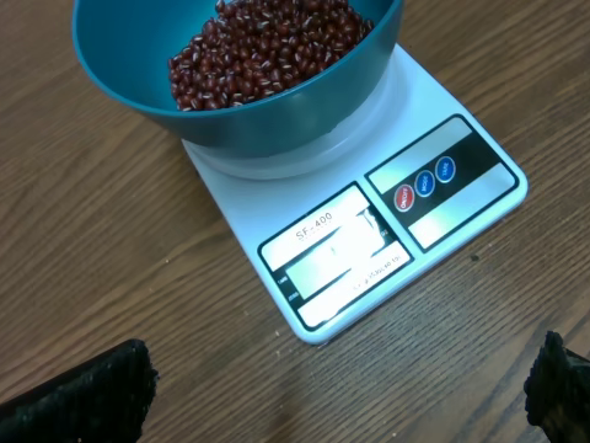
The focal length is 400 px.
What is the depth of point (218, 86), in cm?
22.5
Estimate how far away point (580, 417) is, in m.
0.080
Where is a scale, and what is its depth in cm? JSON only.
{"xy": [352, 209], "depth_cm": 22.3}
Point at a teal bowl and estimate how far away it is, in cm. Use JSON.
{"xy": [130, 32], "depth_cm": 22.3}
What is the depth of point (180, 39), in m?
0.252
